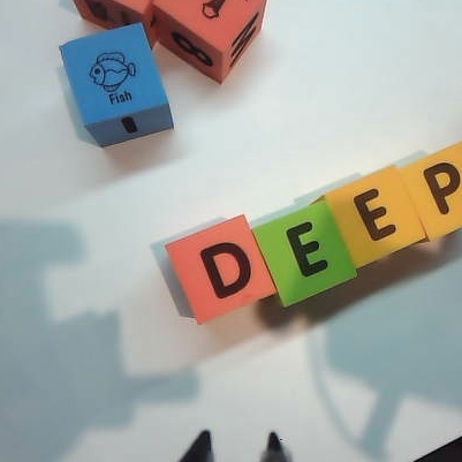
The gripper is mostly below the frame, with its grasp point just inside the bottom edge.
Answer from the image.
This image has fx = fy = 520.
Operator: How far forward until the jaws are level with the red-orange block near (219, 265)?
A: 9.2 centimeters
B: 2.1 centimeters
C: 4.4 centimeters
D: 19.6 centimeters
Robot: D
Operator: How far off are the gripper fingertips from the yellow block near (445, 183)?
A: 9.6 centimeters
B: 27.0 centimeters
C: 5.8 centimeters
D: 16.1 centimeters
Robot: B
Operator: Does aligning the hand with the red-orange block near (219, 265) involve moving right?
A: Yes
B: No
Robot: B
Operator: What distance along the pointing axis separates the jaws from the blue block near (112, 72)?
A: 77.2 centimeters
B: 24.8 centimeters
C: 43.7 centimeters
D: 14.0 centimeters
Robot: B
Operator: alignment move for the blue block near (112, 72)?
A: left: 9.6 centimeters; up: 1.9 centimeters
B: right: 9.6 centimeters; up: 1.9 centimeters
Robot: A
